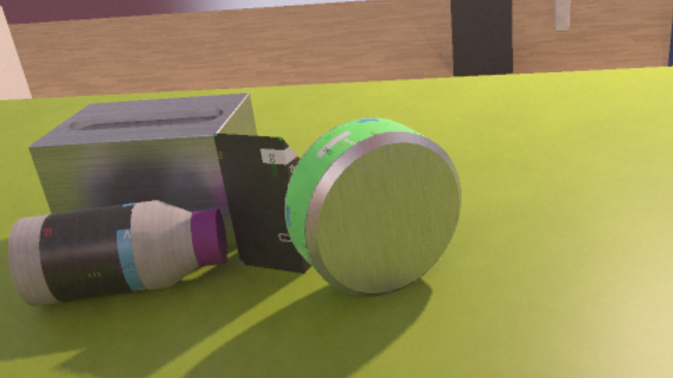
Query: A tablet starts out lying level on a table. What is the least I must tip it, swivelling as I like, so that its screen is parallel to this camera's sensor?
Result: 66 deg.
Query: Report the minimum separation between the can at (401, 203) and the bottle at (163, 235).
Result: 4.3 cm.
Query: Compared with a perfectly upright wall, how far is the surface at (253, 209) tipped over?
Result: 0 deg.
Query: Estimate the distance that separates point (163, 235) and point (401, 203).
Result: 12.3 cm.
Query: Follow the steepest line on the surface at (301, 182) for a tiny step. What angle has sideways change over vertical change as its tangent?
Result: 33 deg.
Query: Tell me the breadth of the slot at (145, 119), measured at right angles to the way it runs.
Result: 2.8 cm.
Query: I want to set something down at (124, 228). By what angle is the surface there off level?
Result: 37 deg.
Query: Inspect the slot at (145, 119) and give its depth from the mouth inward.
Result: 0.5 cm.
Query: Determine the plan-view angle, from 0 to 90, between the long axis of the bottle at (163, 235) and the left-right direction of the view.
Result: 3 deg.
